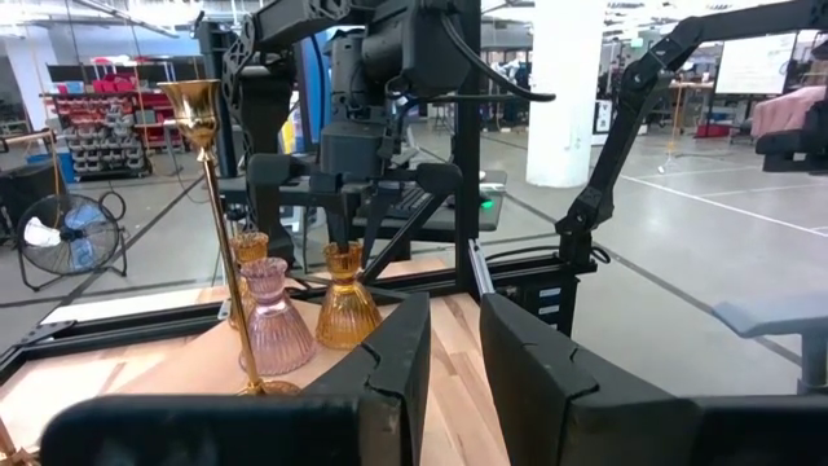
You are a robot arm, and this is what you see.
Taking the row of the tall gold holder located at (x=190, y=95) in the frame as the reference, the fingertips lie below it.
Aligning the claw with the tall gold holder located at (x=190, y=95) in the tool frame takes 5.4 in left and 2.0 in up.
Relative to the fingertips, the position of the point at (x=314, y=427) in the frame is lower.
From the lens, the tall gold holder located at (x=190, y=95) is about 9.2 in away.
